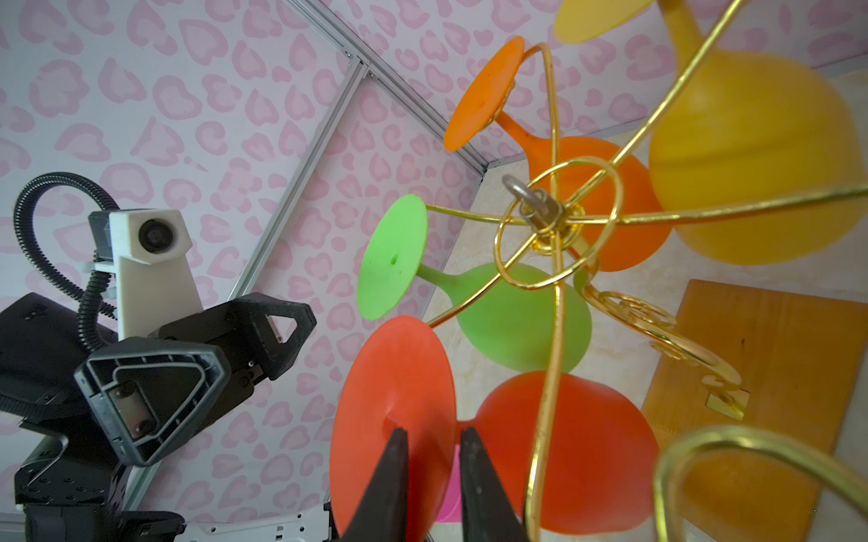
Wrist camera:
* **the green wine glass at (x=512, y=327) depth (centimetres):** 20.8
